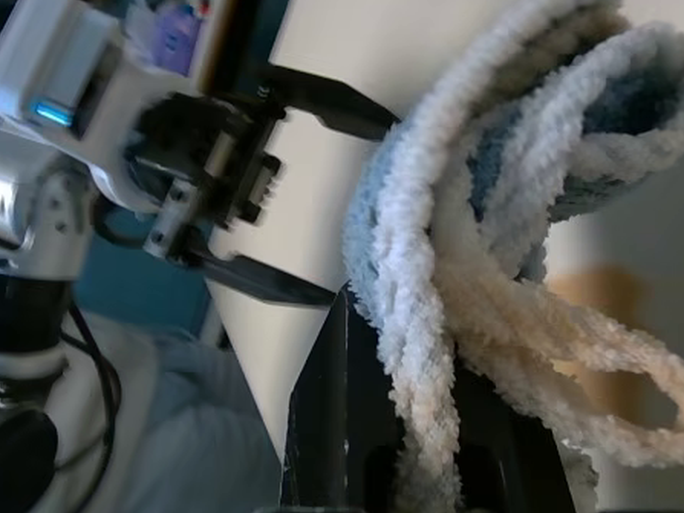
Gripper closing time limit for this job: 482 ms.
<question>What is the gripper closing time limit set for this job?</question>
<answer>482 ms</answer>
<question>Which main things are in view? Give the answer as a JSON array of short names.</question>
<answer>["robot arm", "black gripper fingers", "fluffy cloth", "white table", "black cable"]</answer>
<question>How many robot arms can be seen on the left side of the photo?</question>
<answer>One</answer>
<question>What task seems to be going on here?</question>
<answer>A robot seems to be handling or folding a fluffy cloth on a table.</answer>
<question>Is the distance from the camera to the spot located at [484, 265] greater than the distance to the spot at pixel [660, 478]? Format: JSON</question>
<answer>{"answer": false}</answer>
